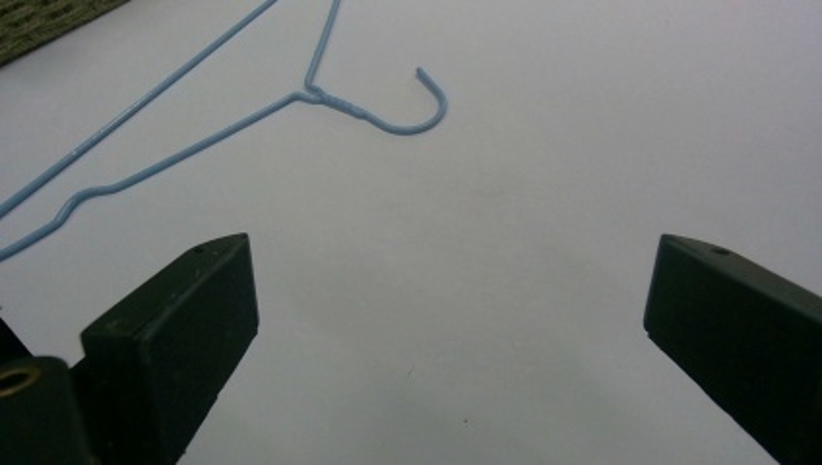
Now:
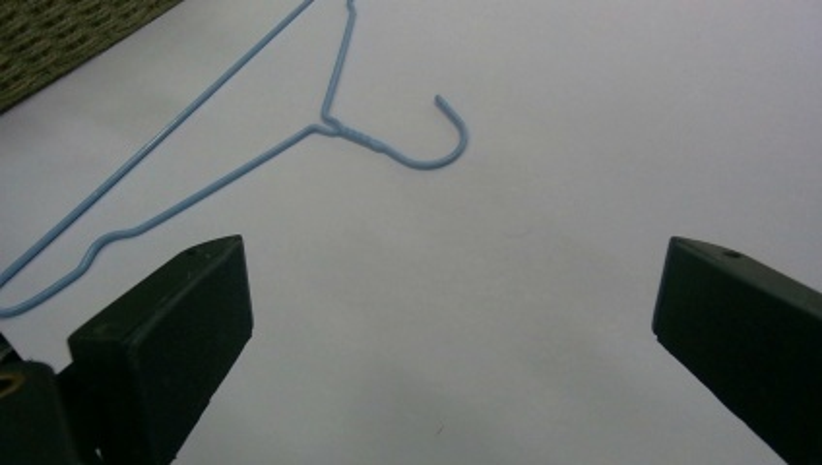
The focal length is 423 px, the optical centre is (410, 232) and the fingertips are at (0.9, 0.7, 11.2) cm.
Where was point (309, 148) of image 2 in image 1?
[291, 114]
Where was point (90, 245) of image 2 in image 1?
[66, 200]
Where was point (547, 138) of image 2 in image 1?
[523, 108]
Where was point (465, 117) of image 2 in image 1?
[445, 88]
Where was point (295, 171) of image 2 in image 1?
[277, 135]
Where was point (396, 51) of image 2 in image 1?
[380, 28]
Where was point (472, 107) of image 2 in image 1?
[451, 79]
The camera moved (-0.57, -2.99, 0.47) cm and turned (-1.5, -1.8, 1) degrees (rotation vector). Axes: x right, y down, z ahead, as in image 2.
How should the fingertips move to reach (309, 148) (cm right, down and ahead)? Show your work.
Same point in image 1: (291, 114)
Lens distortion: small
Without the rotation = (291, 114) rotated by (1.5, 1.8, -1) degrees = (302, 105)
Disparity in y = 105 − 148 = -43 px
Pixels from centre = 105 − 232 = -127 px
Depth = (focal length × move down − pixels from centre × move ahead) / disparity = (423 × (-2.99) − (-127) × 0.47) / (-43) = (-1264.77 − (-59.69)) / (-43) = -1205.08 / (-43) = 28.0 cm
Right of the camera = (x − centre x) × depth / focal length = (309 − 410) × 28.0 / 423 = -6.7 cm
Down from the camera = (y − centre y) × depth / focal length = (148 − 232) × 28.0 / 423 = -5.6 cm
From the fingertips = (right, down, depth) − fingertips = (-6.7, -5.6, 28.0) − (0.9, 0.7, 11.2) = (-7.6, -6.3, 16.8) cm
Between the fingers? no
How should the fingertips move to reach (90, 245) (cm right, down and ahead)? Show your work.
Same point in image 1: (66, 200)
Lens distortion: small
Without the rotation = (66, 200) rotated by (1.5, 1.8, -1) degrees = (86, 196)
Disparity in y = 196 − 245 = -49 px
Pixels from centre = 196 − 232 = -36 px
Depth = (focal length × move down − pixels from centre × move ahead) / disparity = (423 × (-2.99) − (-36) × 0.47) / (-49) = (-1264.77 − (-16.92)) / (-49) = -1247.85 / (-49) = 25.5 cm
Right of the camera ≈ -19.6 cm
Down from the camera ≈ 0.8 cm
From the fingertips = (right, down, depth) − fingertips = (-19.6, 0.8, 25.5) − (0.9, 0.7, 11.2) = (-20.5, 0.1, 14.3) cm
Between the fingers? no
